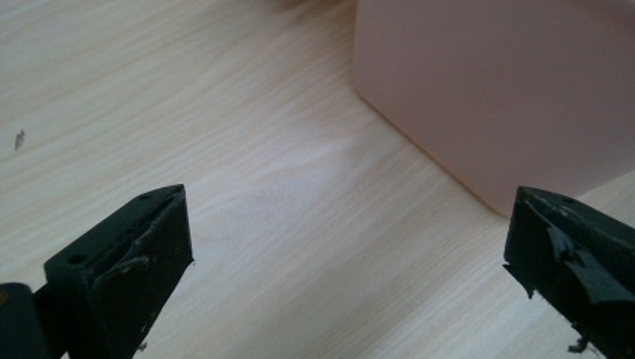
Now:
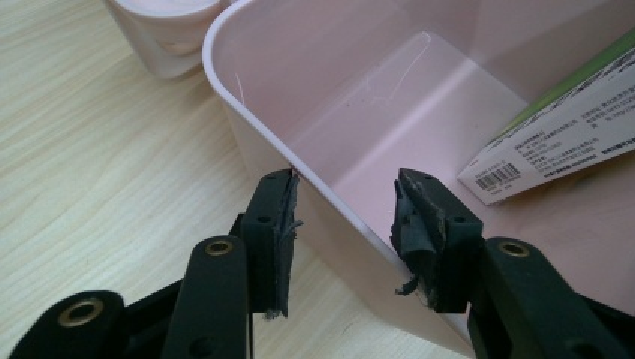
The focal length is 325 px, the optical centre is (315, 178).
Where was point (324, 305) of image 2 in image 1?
[413, 188]
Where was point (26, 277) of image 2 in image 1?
[142, 138]
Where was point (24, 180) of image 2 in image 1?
[147, 67]
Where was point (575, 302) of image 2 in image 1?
on the gripper
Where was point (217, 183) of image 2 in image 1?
[312, 79]
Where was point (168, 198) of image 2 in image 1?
[266, 87]
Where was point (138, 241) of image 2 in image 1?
[237, 119]
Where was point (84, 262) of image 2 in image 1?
[190, 131]
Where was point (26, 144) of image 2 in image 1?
[151, 42]
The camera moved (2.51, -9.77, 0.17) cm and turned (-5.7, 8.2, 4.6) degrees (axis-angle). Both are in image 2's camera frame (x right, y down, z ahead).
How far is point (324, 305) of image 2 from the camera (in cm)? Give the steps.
Same point in image 1: (413, 188)
Lens distortion: small
With the camera's turn undone = (413, 188) rotated by (5.7, -8.2, -4.6) degrees = (363, 150)
Disparity in y = 150 - 305 = -155 px
Pixels from centre = 150 - 178 = -28 px
Depth = (focal length * move down - pixels from centre * move ahead) / disparity = (325 * (-9.77) - (-28) * 0.17) / (-155) = (-3175.25 - (-4.76)) / (-155) = -3170.49 / (-155) = 20.5 cm
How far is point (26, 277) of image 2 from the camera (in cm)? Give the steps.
Same point in image 1: (142, 138)
Lens distortion: small
With the camera's turn undone = (142, 138) rotated by (5.7, -8.2, -4.6) degrees = (69, 117)
Disparity in y = 117 - 277 = -160 px
Pixels from centre = 117 - 178 = -61 px
Depth = (focal length * move down - pixels from centre * move ahead) / disparity = (325 * (-9.77) - (-61) * 0.17) / (-160) = (-3175.25 - (-10.37)) / (-160) = -3164.88 / (-160) = 19.8 cm
